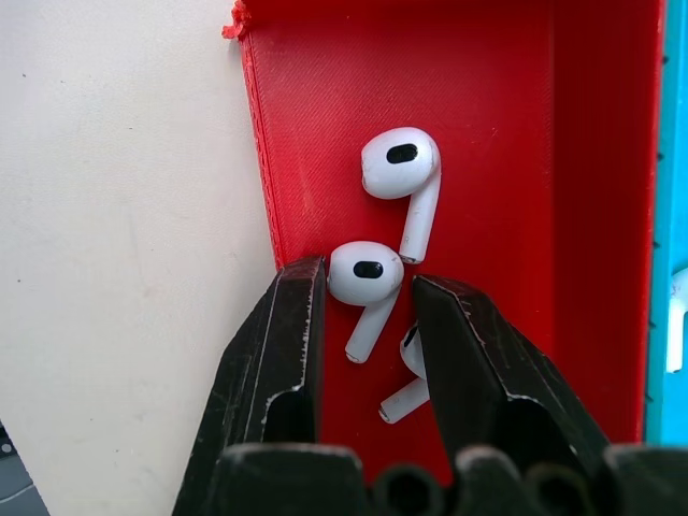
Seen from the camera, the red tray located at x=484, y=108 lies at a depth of 10 cm.
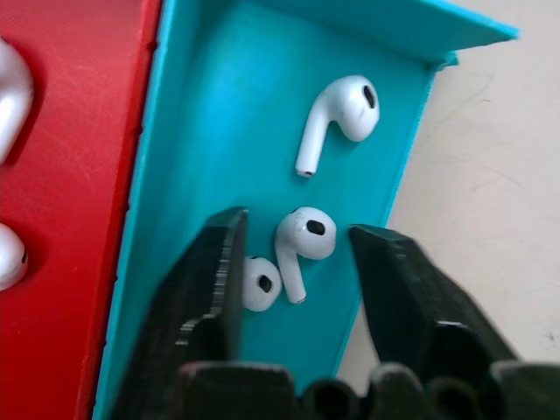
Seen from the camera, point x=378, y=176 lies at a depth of 11 cm.
